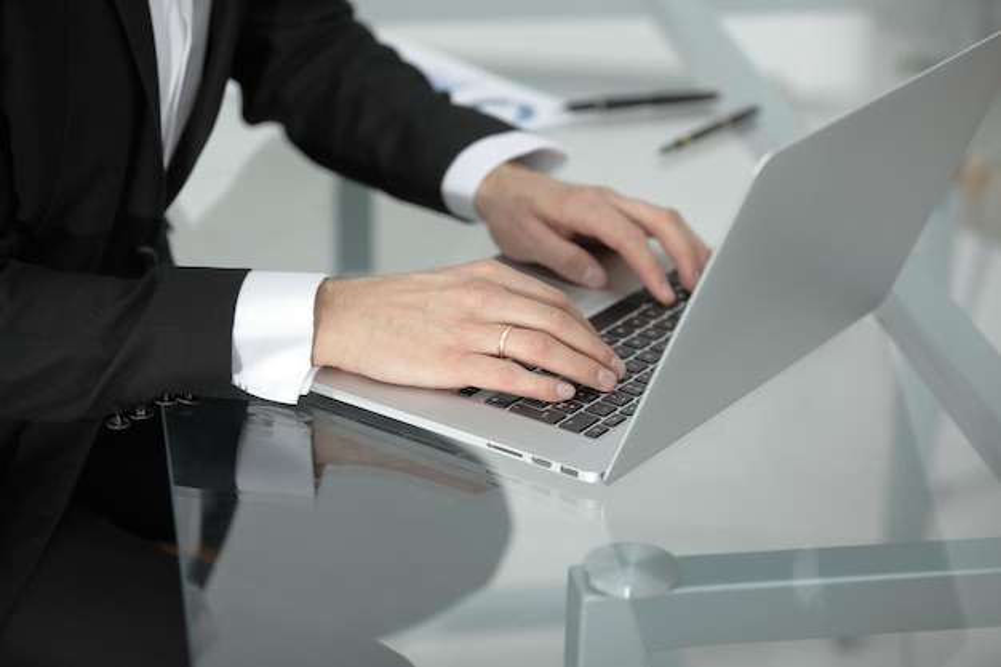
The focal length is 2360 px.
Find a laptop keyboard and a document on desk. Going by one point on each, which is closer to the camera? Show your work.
Laptop keyboard: at (630, 344), depth: about 156.1 cm
Document on desk: at (482, 87), depth: about 212.9 cm
Depths: 156.1 < 212.9
Answer: laptop keyboard
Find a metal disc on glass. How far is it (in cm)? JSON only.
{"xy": [632, 570], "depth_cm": 131.4}
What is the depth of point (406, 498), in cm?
138.6
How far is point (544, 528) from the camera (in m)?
1.351
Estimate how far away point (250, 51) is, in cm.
194.3
